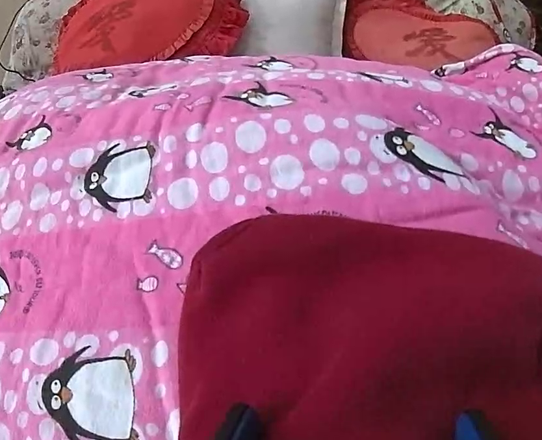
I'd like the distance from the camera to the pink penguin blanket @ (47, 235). 225 mm.
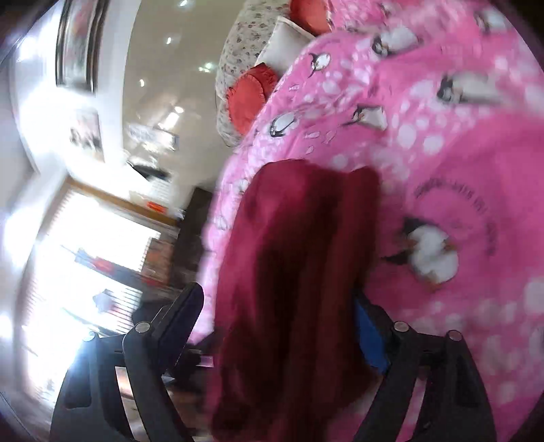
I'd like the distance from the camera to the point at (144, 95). 1164 mm.
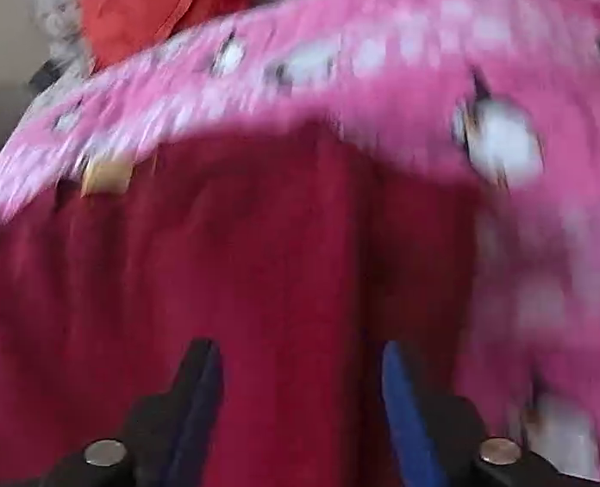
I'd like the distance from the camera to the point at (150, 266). 249 mm.
